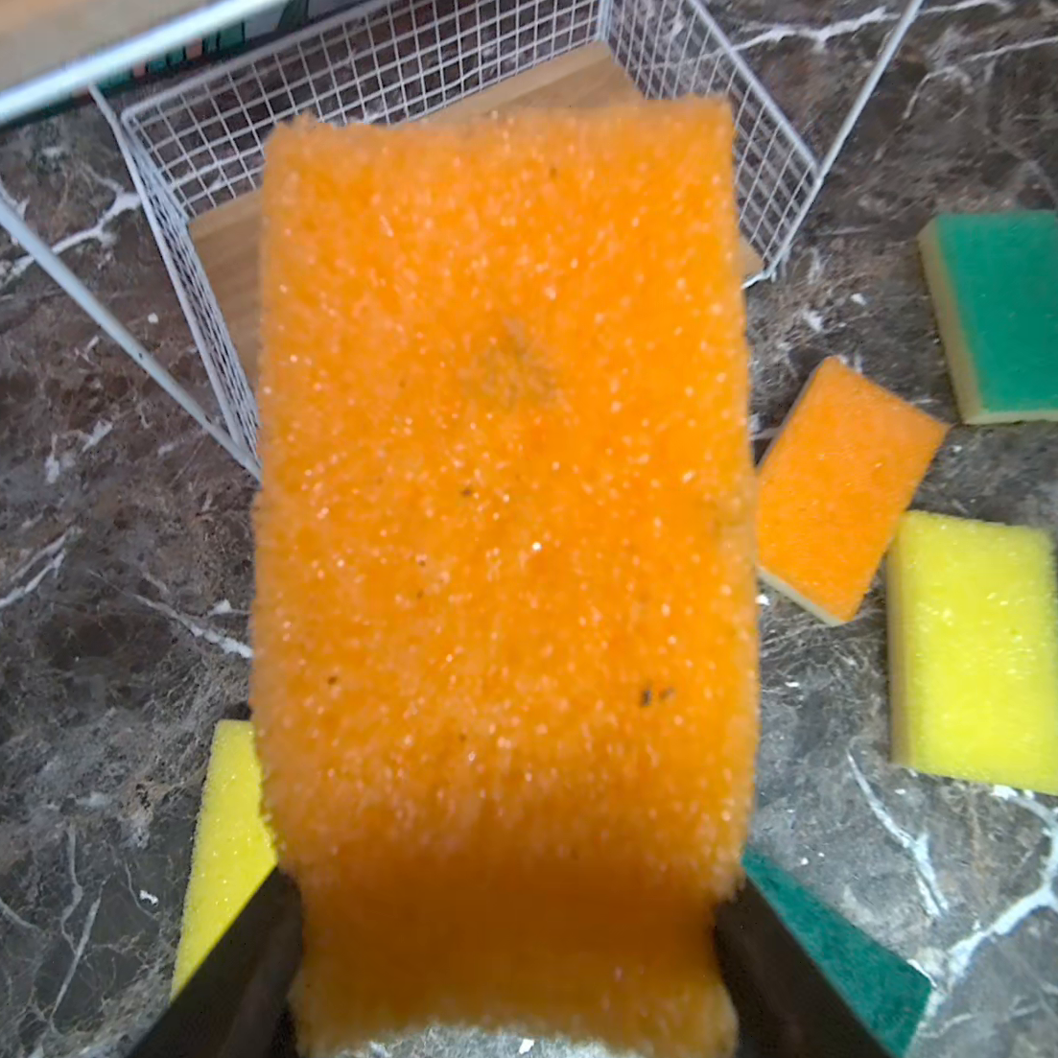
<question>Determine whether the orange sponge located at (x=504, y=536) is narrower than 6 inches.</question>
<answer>yes</answer>
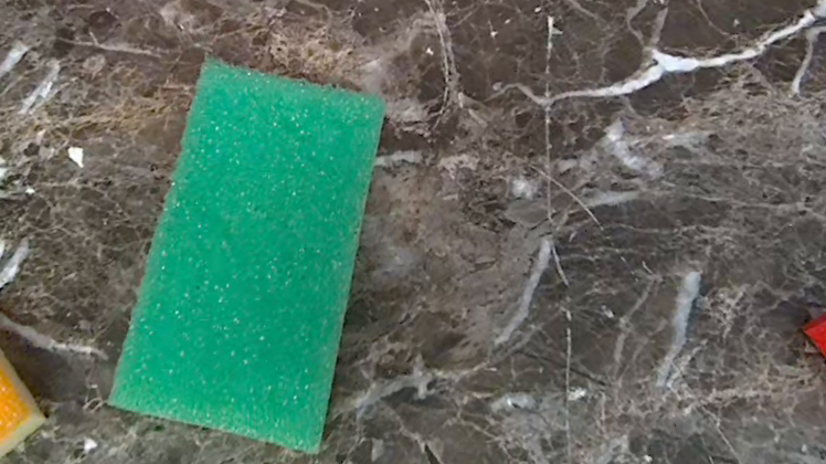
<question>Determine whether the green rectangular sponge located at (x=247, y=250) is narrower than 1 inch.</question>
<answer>no</answer>
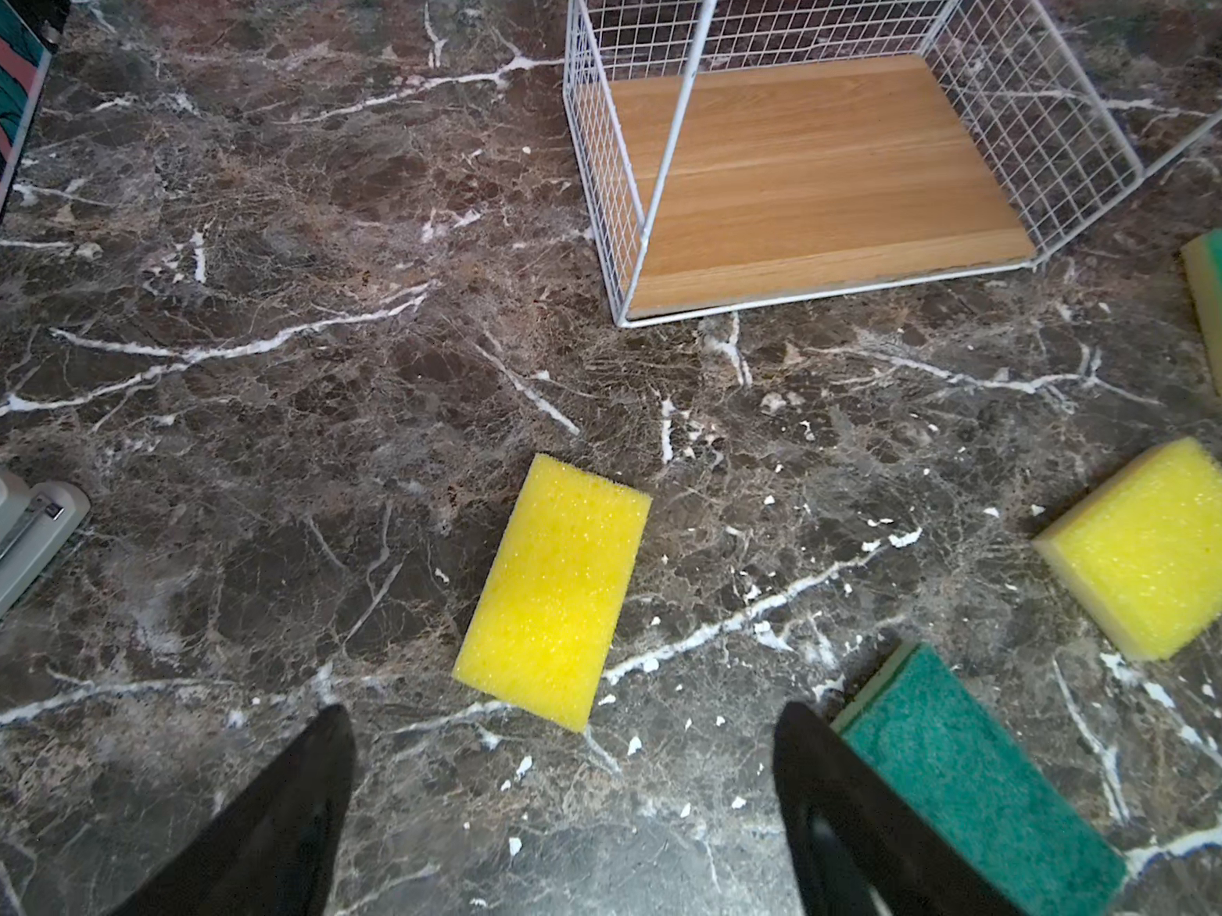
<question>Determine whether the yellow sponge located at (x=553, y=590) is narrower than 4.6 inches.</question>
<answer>yes</answer>
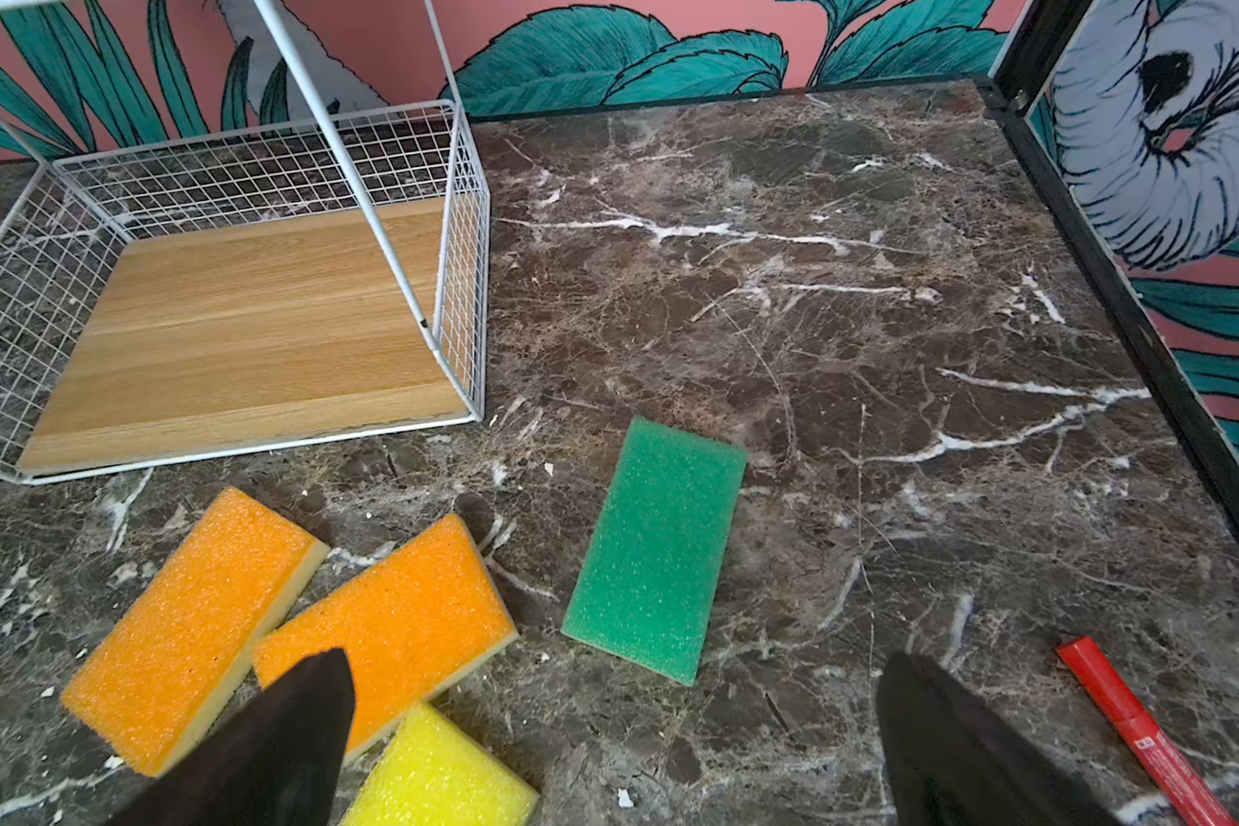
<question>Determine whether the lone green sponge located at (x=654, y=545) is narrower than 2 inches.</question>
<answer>no</answer>
